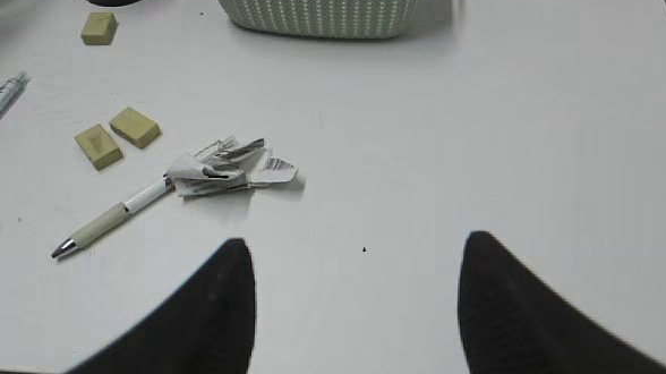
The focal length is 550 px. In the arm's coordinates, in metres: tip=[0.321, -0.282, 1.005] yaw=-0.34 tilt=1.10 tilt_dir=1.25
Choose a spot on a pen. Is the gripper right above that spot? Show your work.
Pen: at (114, 219)
Where the gripper would land: below the image
Gap right in the image ≈ -0.170 m
Gap up in the image ≈ 0.157 m
Image right, in the arm's axes = (cos(yaw), sin(yaw)) = (cos(-0.34), sin(-0.34)) = (0.943, -0.333)
Image up, in the arm's axes = (-sin(yaw), cos(yaw)) = (0.333, 0.943)
Move = gap right × image right + gap up × image up = -0.170 × (0.943, -0.333) + 0.157 × (0.333, 0.943) = (-0.108, 0.205) m
Target = tip + move = (0.321, -0.282) + (-0.108, 0.205) = (0.213, -0.077) m
Length of the move = √((-0.108)² + 0.205²) = 0.232 m
Lined up (within 0.02 m)? 0.232 ≥ 0.02, so no
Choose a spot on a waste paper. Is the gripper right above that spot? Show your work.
Waste paper: at (232, 170)
Where the gripper would land: below the image
Gap right in the image ≈ -0.095 m
Gap up in the image ≈ 0.198 m
Image right, in the arm's axes = (cos(yaw), sin(yaw)) = (cos(-0.34), sin(-0.34)) = (0.943, -0.333)
Image up, in the arm's axes = (-sin(yaw), cos(yaw)) = (0.333, 0.943)
Move = gap right × image right + gap up × image up = -0.095 × (0.943, -0.333) + 0.198 × (0.333, 0.943) = (-0.024, 0.218) m
Target = tip + move = (0.321, -0.282) + (-0.024, 0.218) = (0.297, -0.064) m
Length of the move = √((-0.024)² + 0.218²) = 0.219 m
Lined up (within 0.02 m)? 0.219 ≥ 0.02, so no
